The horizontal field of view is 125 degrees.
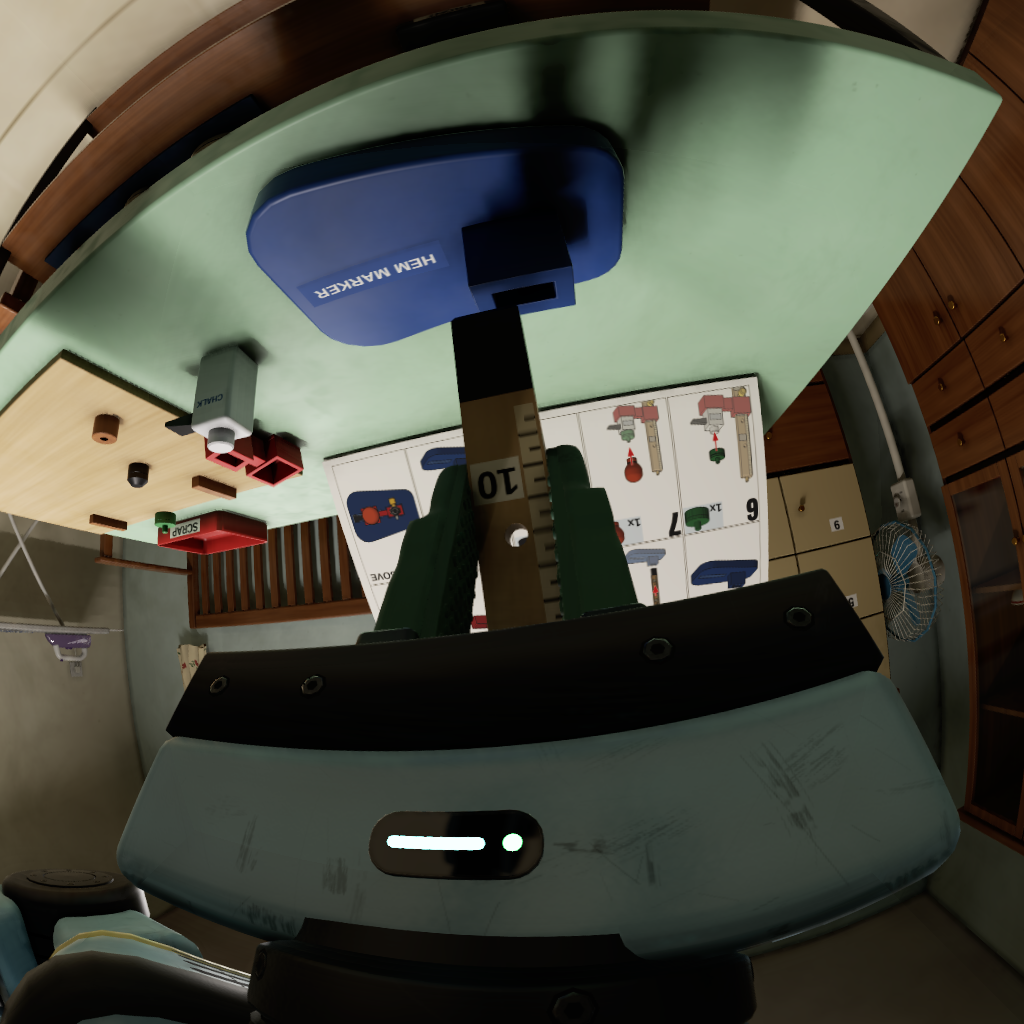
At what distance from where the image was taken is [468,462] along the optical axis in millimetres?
142

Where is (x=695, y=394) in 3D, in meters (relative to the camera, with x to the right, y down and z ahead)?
(0.162, -0.104, 0.384)

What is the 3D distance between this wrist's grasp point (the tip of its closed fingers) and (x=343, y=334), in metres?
0.147

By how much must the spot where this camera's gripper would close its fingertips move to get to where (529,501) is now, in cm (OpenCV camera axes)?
(0.5, 0.7, -1.6)

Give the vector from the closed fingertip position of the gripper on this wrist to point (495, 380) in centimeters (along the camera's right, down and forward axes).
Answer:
(-0.6, -3.2, -0.6)

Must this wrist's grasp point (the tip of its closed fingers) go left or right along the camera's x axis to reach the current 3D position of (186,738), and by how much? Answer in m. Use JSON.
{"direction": "left", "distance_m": 0.054}

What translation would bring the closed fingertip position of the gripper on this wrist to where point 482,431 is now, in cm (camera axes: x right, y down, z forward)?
(-1.0, -1.5, -0.9)

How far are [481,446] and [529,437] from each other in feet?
0.049

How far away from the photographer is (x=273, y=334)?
242 millimetres

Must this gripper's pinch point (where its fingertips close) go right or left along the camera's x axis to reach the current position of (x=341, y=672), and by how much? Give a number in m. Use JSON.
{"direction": "left", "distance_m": 0.026}

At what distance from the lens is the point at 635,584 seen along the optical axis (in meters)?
0.447

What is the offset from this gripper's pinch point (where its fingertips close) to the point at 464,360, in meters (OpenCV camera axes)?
(-0.016, -0.040, -0.002)

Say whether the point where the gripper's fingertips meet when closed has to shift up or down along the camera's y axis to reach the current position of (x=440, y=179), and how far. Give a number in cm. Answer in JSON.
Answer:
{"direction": "up", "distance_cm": 11.4}

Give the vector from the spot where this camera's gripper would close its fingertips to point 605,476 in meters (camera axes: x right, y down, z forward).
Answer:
(0.083, -0.022, 0.264)

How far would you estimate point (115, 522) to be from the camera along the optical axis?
18.60 inches

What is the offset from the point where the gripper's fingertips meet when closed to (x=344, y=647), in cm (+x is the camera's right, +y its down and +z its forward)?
(-2.7, 3.2, -8.2)

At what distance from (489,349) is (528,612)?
0.279ft

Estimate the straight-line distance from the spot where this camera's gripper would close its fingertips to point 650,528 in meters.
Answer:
0.305

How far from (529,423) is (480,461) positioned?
0.019 metres

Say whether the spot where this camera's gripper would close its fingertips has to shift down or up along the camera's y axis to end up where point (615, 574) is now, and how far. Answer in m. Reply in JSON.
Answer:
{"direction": "down", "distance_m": 0.022}
